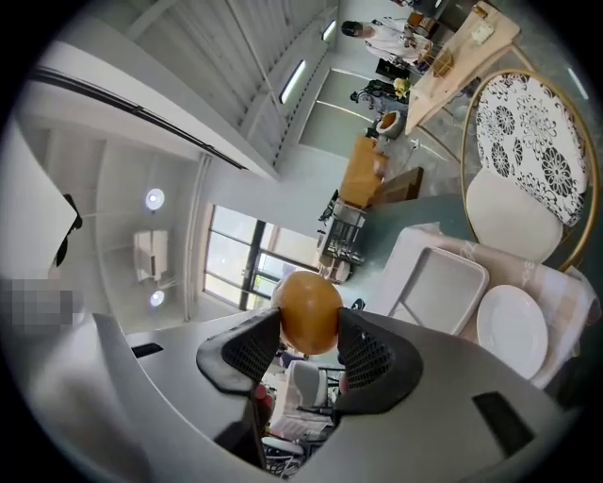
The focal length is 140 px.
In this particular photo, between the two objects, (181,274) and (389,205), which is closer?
(389,205)

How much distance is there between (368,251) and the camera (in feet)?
7.30

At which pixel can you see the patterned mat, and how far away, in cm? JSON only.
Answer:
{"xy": [415, 248], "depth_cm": 40.7}

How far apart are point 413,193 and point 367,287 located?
1.45 meters

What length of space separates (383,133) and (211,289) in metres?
7.02

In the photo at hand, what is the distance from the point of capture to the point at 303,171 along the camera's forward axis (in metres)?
3.51

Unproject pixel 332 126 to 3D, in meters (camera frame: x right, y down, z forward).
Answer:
(0.719, -3.205, 3.371)

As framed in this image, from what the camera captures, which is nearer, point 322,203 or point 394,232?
point 394,232

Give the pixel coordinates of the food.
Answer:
[310, 310]

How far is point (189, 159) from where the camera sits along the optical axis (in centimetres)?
296.4

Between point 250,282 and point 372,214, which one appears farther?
point 250,282

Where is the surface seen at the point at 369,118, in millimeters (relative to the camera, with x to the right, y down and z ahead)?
(1883, -3646, 3279)

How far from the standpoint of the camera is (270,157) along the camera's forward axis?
3079 mm

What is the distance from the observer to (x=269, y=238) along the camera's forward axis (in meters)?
4.05

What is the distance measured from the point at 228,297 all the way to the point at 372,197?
5.29m

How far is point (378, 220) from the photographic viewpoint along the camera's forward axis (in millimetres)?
2240

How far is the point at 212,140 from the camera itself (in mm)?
1331

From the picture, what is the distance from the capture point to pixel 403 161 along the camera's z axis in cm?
227.6

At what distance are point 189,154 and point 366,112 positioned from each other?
5.13 meters

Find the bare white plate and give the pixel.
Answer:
(511, 331)
